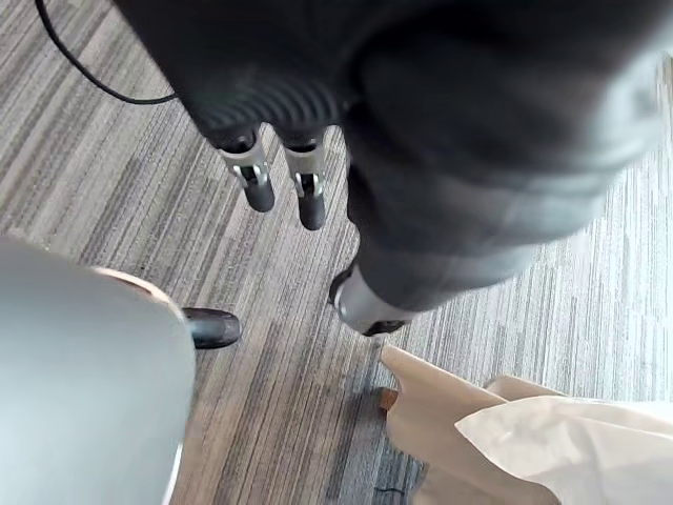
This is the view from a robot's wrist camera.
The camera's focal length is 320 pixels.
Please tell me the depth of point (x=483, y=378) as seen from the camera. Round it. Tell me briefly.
Point (x=483, y=378) sits 77 centimeters from the camera.
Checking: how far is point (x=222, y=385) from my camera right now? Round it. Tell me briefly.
The distance between the lens and point (x=222, y=385) is 53 centimeters.
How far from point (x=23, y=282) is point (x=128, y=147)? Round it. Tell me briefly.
The distance from point (x=128, y=147) to point (x=23, y=282) is 58 centimeters.
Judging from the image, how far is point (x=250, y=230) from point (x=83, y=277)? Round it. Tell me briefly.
From point (x=250, y=230) to point (x=83, y=277) it is 51 centimeters.
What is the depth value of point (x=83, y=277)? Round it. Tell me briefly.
The image puts point (x=83, y=277) at a depth of 9 centimeters.
